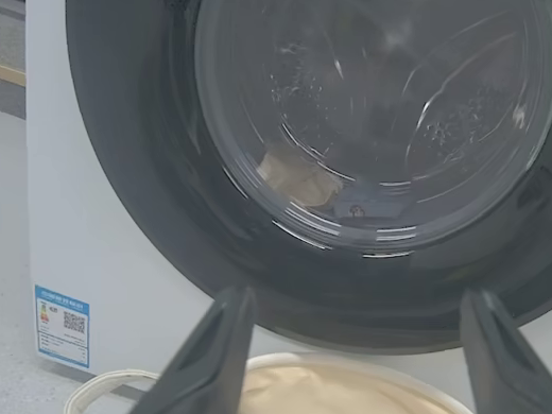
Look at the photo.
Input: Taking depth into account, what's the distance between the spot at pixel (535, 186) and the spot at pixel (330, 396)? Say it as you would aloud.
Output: Thirty-one centimetres.
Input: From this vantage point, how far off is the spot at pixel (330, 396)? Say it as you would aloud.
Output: Fifty-five centimetres.
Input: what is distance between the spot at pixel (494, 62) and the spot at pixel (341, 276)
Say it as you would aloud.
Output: Twenty-four centimetres.
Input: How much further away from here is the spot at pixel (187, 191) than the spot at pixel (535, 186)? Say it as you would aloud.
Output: Nine centimetres.
